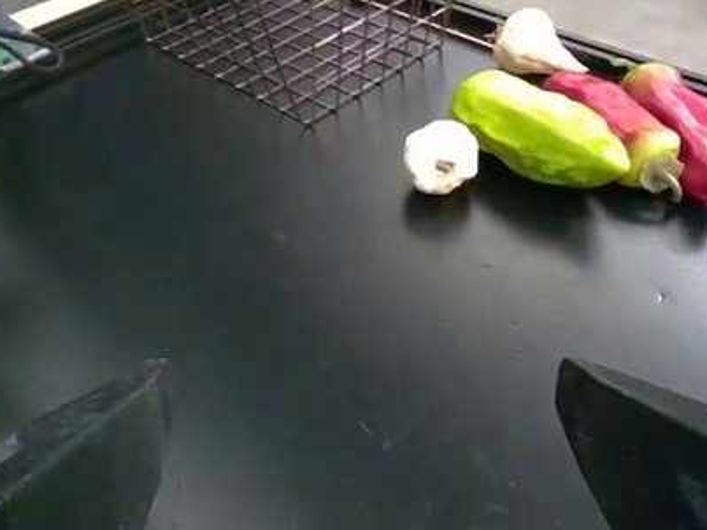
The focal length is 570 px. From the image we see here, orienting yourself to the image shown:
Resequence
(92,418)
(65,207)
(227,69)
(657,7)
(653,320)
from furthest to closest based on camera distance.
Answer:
(657,7) > (227,69) > (65,207) > (653,320) > (92,418)

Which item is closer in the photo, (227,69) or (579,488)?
(579,488)

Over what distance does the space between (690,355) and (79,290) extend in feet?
1.094

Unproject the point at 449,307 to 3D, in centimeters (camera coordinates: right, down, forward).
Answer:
(5.1, 2.3, 30.9)

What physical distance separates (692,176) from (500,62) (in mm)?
181

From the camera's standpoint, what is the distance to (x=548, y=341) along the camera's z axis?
0.959ft

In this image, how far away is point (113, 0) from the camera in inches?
23.03

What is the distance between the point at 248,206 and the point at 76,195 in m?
0.129

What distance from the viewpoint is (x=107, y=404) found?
0.080 meters

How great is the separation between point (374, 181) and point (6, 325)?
9.62 inches

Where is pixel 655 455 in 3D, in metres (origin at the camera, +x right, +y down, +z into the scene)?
(0.043, 0.027, 0.081)

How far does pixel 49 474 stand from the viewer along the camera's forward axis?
6.2 cm

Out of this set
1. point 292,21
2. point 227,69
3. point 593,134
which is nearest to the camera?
point 593,134

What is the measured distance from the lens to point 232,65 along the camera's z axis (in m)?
0.513

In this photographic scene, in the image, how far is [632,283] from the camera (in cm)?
31.6

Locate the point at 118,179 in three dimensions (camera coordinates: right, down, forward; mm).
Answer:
(-171, -62, 407)

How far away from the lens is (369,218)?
1.186ft

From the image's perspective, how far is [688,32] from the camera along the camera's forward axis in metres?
2.245

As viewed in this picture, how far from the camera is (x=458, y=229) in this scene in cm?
35.1

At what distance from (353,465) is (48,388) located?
16.5 cm

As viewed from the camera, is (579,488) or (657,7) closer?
(579,488)

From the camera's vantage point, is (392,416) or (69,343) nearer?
(392,416)

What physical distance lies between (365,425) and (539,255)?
145mm
